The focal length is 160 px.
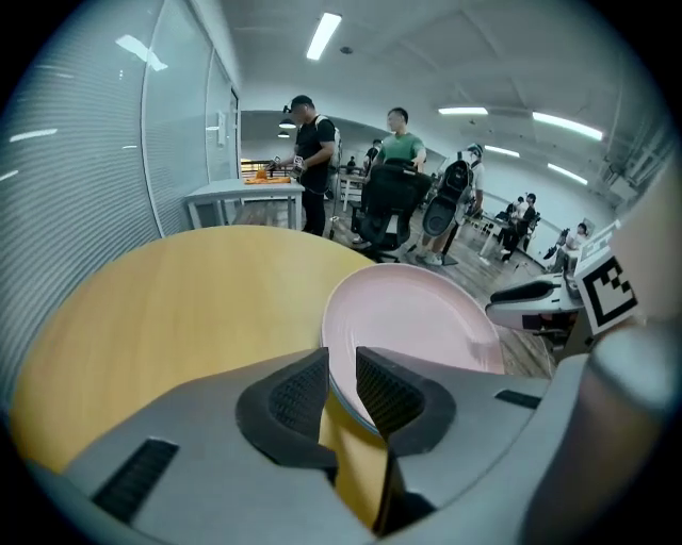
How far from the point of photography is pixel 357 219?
1.548 metres

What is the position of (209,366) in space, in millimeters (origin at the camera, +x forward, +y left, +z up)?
(156, 171, -124)

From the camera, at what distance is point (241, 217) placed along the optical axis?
108.96 inches

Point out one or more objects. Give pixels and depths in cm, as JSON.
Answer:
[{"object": "white table", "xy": [240, 193], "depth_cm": 112.1}]

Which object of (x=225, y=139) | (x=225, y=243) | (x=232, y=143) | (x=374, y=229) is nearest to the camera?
(x=225, y=243)

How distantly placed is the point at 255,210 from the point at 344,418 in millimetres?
3967

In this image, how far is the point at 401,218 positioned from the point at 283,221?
7.208 feet

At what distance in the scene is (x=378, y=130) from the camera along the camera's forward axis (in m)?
4.113

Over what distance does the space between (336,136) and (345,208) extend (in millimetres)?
2423

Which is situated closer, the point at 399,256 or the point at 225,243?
the point at 225,243

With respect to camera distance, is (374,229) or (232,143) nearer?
(374,229)

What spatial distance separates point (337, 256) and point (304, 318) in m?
0.210

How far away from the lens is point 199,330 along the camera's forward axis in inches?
7.55

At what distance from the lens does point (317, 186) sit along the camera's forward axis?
1.592 meters

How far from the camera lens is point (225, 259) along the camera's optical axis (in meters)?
0.342

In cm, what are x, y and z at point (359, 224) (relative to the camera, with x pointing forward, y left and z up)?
(150.2, -17.4, 45.1)

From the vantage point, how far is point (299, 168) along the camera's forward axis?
1.388 metres

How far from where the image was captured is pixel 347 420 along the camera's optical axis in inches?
5.41
